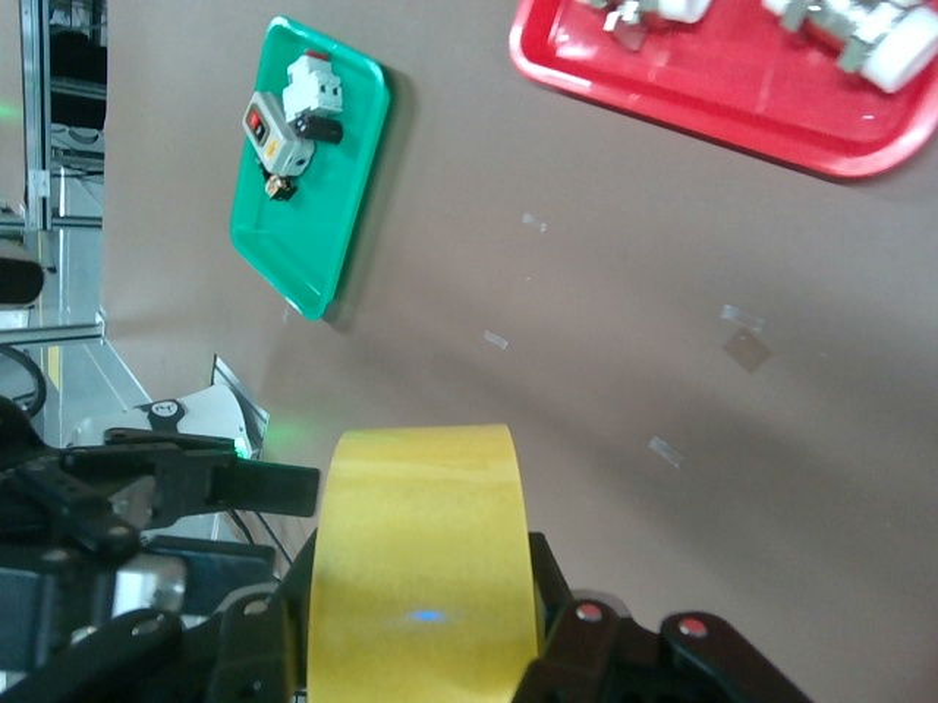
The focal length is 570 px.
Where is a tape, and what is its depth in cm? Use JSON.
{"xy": [421, 596], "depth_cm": 13.2}
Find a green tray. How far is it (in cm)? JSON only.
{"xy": [295, 240], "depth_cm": 80.6}
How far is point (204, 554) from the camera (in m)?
0.19
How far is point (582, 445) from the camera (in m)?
0.55
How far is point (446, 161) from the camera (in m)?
0.61
